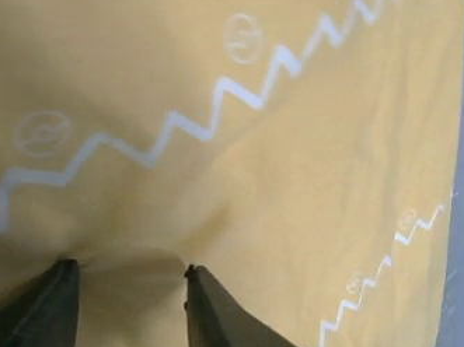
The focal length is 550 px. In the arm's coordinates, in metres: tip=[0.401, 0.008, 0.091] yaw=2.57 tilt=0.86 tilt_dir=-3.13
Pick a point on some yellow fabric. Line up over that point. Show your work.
Yellow fabric: at (129, 38)
Going straight down, the gripper lands at: (131, 274)
Error right in the image ≈ -0.006 m
Error up in the image ≈ 0.064 m
Image right, in the arm's axes = (cos(yaw), sin(yaw)) = (cos(2.57), sin(2.57)) = (-0.841, 0.541)
Image up, in the arm's axes = (-sin(yaw), cos(yaw)) = (-0.541, -0.841)
Move = error right * image right + error up * image up = -0.006 * (-0.841, 0.541) + 0.064 * (-0.541, -0.841) = (-0.030, -0.057) m
Target = tip + move = (0.401, 0.008) + (-0.030, -0.057) = (0.371, -0.049) m
Distance to move = sqrt((-0.030)^2 + (-0.057)^2) = 0.064 m
Lined up already (within 0.02 m)? 0.064 >= 0.02, so no
